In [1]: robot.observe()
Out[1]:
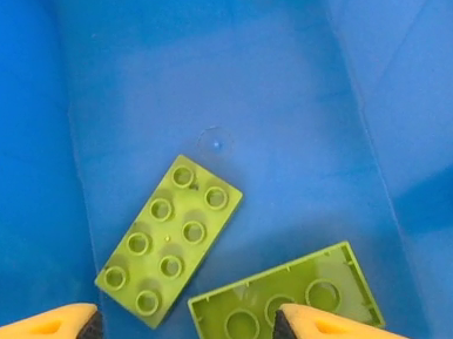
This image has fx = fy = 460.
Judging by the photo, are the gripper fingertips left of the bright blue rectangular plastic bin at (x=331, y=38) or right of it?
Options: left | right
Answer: left
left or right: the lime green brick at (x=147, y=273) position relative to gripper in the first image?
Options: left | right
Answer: left
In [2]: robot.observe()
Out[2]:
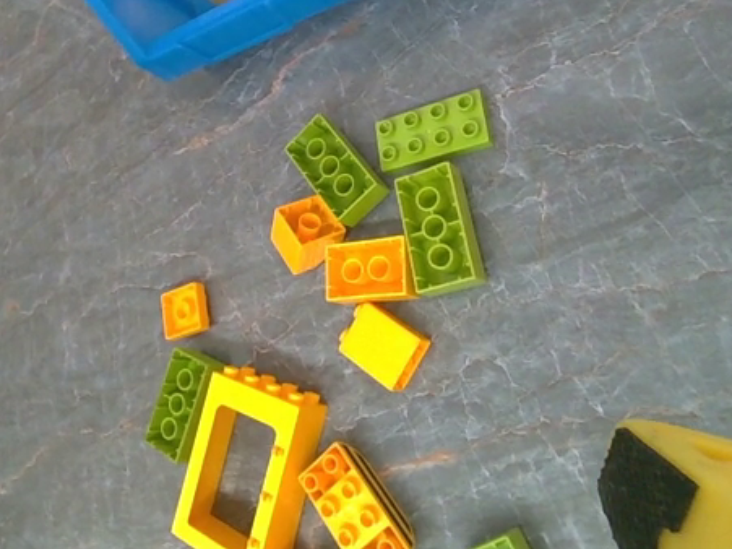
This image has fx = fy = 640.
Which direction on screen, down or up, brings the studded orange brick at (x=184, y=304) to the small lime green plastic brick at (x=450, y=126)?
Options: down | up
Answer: up
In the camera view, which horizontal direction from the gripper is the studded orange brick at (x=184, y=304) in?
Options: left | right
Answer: left
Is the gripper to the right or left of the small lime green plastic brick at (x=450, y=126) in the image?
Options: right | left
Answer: left
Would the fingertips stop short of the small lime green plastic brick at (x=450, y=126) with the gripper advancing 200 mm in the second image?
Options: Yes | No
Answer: Yes
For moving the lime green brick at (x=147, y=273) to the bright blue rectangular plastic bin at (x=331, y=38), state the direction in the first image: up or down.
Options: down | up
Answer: up
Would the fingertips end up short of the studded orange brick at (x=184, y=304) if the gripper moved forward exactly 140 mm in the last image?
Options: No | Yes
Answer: Yes
